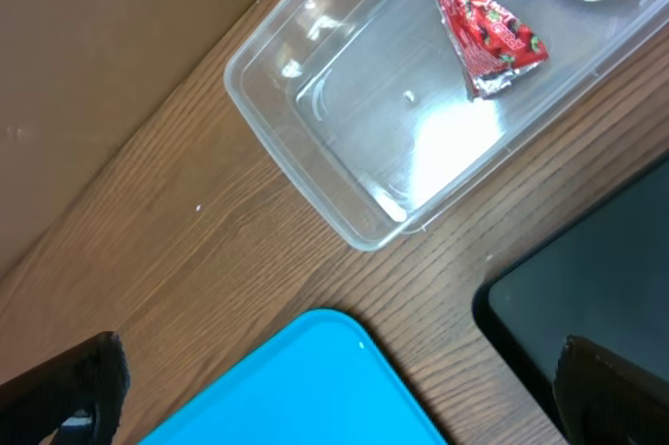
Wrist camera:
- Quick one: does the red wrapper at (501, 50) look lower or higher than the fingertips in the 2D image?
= higher
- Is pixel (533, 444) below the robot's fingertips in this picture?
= yes
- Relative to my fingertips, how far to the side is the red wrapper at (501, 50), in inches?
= right 4.9
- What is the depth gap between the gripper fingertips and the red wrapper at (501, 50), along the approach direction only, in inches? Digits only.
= 11.5
